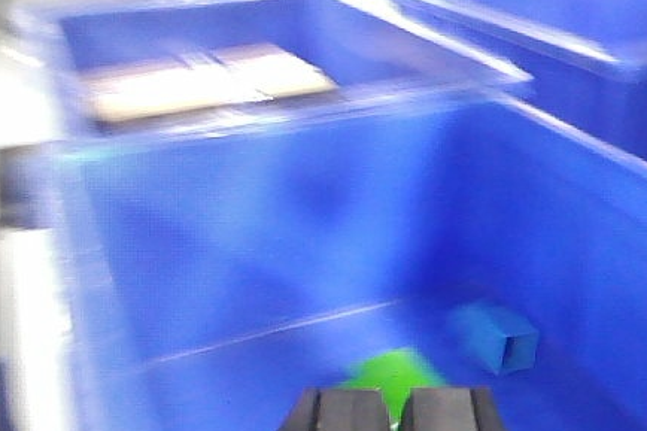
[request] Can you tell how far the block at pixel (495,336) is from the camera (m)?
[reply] The block at pixel (495,336) sits about 0.508 m away.
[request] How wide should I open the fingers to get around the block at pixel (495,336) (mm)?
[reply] About 48 mm.
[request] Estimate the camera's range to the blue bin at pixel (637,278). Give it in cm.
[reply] The blue bin at pixel (637,278) sits about 44.4 cm away.
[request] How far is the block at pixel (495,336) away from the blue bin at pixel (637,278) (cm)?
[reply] approx 10.8 cm
